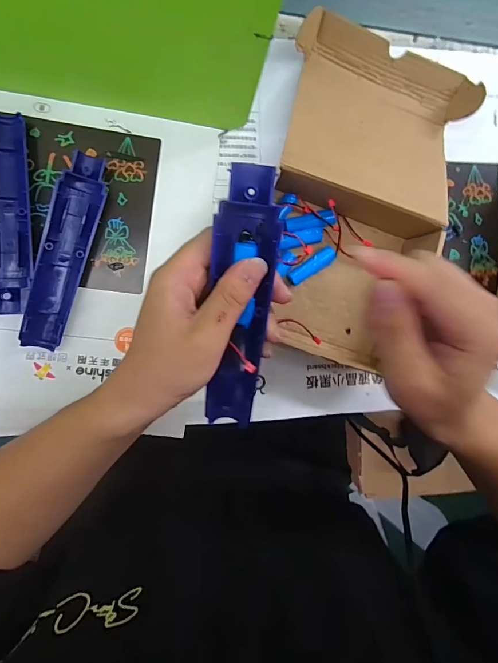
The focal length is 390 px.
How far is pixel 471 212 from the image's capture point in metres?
0.399

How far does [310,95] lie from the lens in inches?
13.30

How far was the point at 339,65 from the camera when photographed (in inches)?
13.81

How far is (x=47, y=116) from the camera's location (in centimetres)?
31.6

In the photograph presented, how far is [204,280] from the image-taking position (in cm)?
23.3

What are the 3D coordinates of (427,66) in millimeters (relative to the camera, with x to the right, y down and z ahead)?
(176, -263, 355)

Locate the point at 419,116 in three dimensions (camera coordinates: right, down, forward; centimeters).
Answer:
(17.2, -22.0, 37.0)

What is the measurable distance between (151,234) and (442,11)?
394 millimetres

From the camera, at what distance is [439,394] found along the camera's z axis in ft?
0.688

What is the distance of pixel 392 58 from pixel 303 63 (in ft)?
0.286

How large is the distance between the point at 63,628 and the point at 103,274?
9.62 inches

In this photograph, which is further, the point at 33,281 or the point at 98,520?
the point at 98,520

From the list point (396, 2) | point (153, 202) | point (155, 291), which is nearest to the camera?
point (155, 291)

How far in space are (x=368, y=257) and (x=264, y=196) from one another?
0.219ft

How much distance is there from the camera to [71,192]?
1.048 feet

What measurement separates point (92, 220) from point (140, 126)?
0.100 meters

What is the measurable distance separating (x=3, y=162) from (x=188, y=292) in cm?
23.1

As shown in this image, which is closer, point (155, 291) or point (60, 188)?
point (155, 291)

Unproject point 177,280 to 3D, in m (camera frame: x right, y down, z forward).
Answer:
(-0.041, -0.031, 0.219)

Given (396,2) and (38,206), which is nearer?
(38,206)

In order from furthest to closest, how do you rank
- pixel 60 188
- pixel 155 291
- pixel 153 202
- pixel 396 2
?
pixel 396 2, pixel 153 202, pixel 60 188, pixel 155 291

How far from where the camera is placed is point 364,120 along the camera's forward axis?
0.349 m

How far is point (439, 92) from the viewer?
1.209 feet
